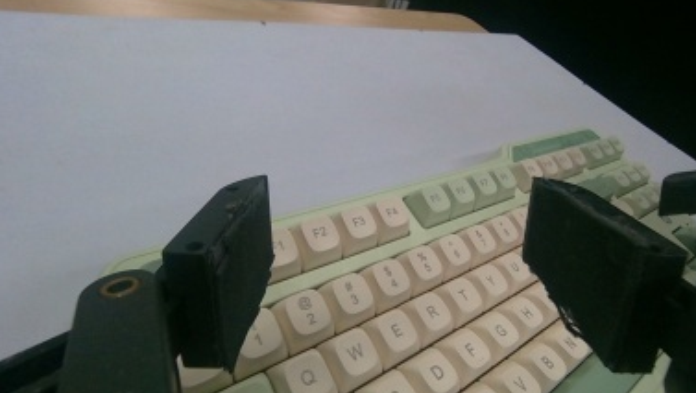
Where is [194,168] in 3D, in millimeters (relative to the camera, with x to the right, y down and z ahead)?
(-82, -15, 216)

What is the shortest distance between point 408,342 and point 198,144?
0.160m

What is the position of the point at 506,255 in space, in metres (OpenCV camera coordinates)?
(0.076, 0.028, 0.190)

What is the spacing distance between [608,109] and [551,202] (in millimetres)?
479

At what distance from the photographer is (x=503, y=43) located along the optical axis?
21.10 inches

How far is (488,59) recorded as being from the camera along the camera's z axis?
0.470m

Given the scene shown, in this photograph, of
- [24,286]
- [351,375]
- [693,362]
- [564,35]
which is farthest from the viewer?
[564,35]

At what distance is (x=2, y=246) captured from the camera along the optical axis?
0.521 feet

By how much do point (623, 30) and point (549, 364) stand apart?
3.347 feet

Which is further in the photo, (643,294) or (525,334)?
(525,334)

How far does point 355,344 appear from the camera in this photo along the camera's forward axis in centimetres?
13.7

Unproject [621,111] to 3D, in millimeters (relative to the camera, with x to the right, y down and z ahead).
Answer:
(336, -104, 481)

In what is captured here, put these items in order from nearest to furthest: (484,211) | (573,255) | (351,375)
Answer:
(573,255) → (351,375) → (484,211)

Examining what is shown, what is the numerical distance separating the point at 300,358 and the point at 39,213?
13.3cm

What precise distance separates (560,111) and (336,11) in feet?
0.921

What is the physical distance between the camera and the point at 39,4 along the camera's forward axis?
1.000ft

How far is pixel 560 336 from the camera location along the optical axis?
0.167 metres

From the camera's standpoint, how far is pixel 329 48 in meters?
0.367

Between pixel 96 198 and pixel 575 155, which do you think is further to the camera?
pixel 575 155

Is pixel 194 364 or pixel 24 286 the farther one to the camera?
pixel 24 286

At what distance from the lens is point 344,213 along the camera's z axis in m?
0.168

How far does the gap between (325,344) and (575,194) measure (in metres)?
0.090

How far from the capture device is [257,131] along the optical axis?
25.3cm
